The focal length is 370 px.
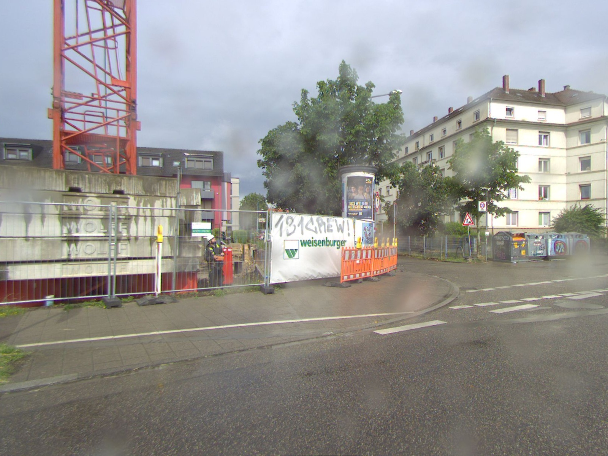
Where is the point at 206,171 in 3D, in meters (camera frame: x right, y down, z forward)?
(-13.44, -7.46, 52.91)

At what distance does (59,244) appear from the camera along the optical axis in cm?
918

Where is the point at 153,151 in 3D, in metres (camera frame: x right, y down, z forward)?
(-20.49, -10.03, 52.68)

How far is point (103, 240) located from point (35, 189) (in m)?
1.76

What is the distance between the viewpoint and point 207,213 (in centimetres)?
5246

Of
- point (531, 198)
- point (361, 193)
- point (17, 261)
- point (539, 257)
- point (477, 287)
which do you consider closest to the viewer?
point (17, 261)

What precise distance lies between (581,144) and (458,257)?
30151 millimetres

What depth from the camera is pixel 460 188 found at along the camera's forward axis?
81.4 feet

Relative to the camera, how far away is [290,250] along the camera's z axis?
395 inches

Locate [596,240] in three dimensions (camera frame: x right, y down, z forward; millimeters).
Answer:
(20565, 860, 25093)

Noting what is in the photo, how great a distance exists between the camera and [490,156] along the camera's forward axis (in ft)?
72.6

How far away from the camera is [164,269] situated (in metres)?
10.4

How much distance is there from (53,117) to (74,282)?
4.40 m

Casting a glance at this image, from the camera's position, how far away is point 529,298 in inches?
322

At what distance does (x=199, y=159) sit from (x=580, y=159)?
50.4 meters

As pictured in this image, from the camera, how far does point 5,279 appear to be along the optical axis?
938 centimetres

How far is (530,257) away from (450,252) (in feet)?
22.0

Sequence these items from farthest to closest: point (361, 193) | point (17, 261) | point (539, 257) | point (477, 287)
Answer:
point (539, 257) > point (361, 193) > point (477, 287) > point (17, 261)

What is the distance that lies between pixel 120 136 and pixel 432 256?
2048 cm

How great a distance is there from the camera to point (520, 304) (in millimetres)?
7557

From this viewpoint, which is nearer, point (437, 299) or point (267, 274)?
point (437, 299)

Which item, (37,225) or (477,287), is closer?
(37,225)
